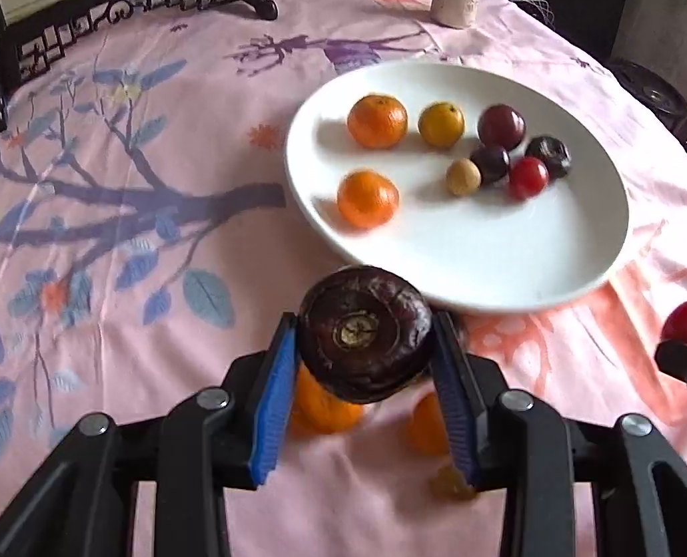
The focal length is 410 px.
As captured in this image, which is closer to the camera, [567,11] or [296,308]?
[296,308]

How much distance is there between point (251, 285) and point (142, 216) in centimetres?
10.0

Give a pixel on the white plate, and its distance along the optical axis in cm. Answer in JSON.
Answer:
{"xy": [497, 262], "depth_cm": 24.9}

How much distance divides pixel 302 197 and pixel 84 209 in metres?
0.176

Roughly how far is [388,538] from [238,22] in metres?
0.541

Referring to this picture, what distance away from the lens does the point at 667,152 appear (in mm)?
320

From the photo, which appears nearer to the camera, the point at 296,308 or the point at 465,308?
the point at 465,308

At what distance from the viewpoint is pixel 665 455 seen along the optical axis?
0.053 metres

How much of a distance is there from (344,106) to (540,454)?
299 mm

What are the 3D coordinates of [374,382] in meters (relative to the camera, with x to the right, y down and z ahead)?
(0.008, 0.029, 0.109)

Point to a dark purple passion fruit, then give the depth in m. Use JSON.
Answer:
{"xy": [367, 332], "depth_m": 0.114}

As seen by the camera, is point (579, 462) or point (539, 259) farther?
point (539, 259)

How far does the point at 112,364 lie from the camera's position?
20.3 cm

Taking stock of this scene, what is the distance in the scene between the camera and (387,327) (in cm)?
11.4

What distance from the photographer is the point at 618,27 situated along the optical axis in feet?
3.547

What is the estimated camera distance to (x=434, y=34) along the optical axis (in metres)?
0.434

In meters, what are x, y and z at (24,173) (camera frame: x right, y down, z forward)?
(-0.296, -0.083, 0.285)

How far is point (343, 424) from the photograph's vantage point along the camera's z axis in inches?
6.99

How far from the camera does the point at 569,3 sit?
101.8 centimetres
